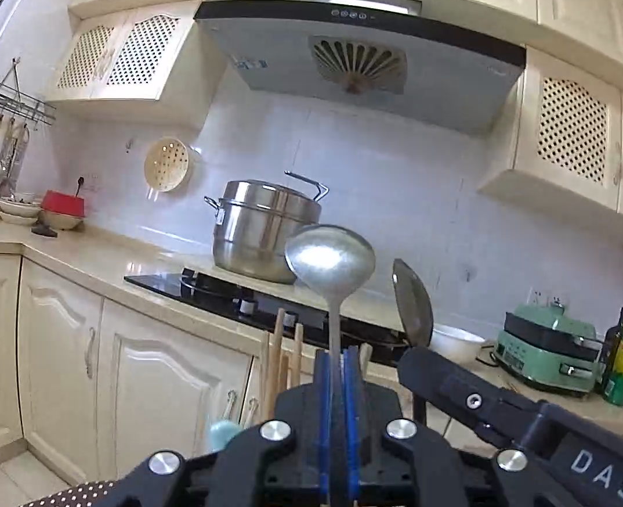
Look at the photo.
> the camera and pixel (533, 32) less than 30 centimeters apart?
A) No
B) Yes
A) No
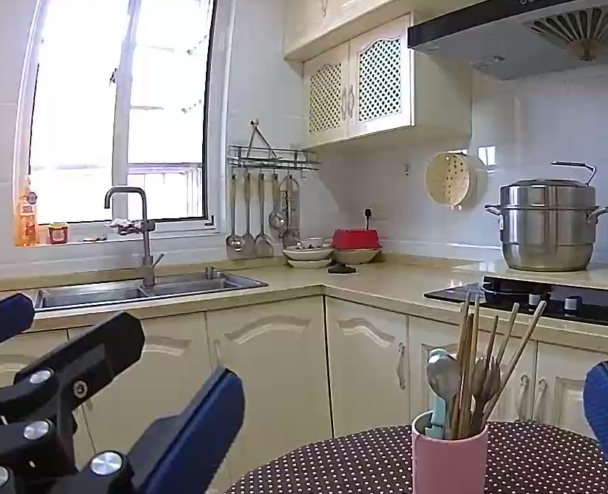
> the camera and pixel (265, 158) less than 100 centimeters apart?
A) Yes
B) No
B) No
